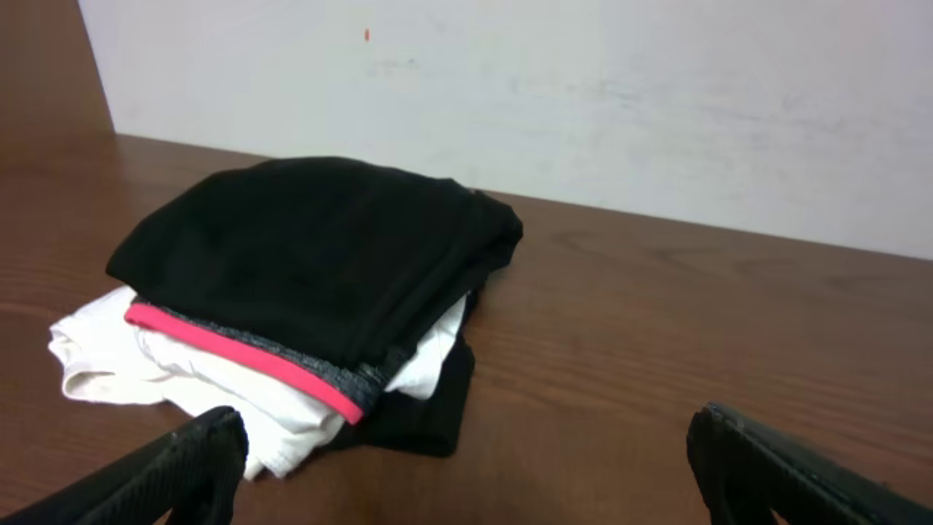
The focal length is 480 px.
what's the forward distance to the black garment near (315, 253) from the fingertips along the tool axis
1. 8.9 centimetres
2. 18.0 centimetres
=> 2
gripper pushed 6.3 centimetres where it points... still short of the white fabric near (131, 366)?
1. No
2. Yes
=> 2
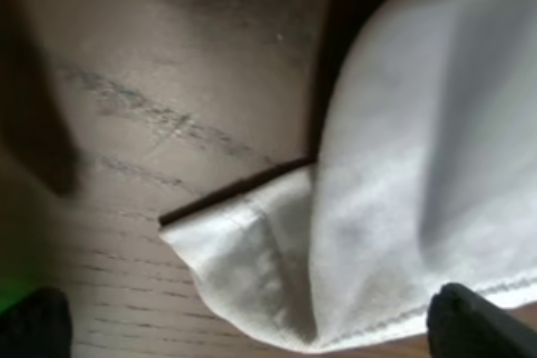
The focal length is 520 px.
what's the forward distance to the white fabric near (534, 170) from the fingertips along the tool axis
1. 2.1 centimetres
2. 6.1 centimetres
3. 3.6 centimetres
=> 1
